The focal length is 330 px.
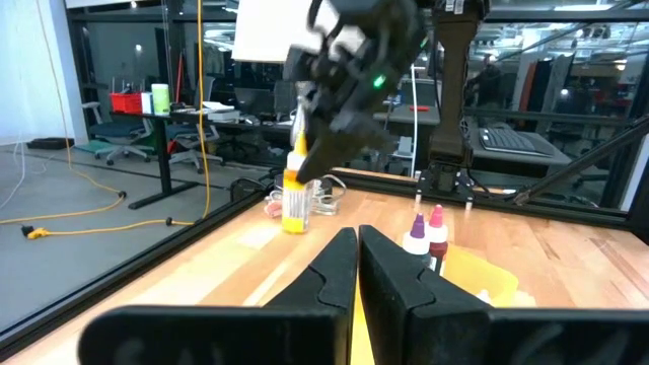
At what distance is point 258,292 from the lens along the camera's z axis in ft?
1.306

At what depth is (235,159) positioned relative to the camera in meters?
2.980

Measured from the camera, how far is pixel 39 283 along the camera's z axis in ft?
4.726

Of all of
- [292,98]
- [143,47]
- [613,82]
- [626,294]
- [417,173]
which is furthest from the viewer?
[143,47]

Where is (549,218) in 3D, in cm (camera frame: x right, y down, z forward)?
(45.4, 6.7, 66.6)

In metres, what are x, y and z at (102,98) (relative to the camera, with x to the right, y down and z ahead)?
(-2.167, -0.841, 3.136)

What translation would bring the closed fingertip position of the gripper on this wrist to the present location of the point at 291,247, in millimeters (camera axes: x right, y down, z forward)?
(-66, 77, 400)

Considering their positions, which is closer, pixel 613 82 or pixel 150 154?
pixel 613 82

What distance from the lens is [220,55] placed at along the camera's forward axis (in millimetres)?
2836

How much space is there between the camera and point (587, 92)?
7.926 feet

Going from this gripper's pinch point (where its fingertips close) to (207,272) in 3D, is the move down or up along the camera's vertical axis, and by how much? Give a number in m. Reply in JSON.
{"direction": "down", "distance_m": 0.095}

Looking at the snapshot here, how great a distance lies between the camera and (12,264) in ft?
5.137

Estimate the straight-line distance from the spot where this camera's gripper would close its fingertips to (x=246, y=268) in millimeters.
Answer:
372

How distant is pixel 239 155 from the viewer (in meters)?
2.957

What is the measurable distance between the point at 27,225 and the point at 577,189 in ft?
11.136

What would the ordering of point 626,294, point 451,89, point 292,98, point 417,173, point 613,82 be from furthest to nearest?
point 613,82, point 292,98, point 417,173, point 451,89, point 626,294

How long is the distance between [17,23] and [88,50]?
1.586ft

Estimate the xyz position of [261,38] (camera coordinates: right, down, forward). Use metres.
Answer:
(-0.118, -0.264, 0.582)

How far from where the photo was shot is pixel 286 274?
17.31 inches

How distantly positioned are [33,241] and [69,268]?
1.450ft

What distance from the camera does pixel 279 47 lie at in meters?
0.584

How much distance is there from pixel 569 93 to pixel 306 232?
276.1cm

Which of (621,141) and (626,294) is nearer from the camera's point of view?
(626,294)

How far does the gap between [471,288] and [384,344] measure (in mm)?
333

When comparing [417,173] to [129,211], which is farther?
[129,211]

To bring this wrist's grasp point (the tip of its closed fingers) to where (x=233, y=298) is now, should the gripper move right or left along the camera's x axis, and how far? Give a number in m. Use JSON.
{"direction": "left", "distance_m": 0.120}

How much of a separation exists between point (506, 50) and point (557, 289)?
8.414ft
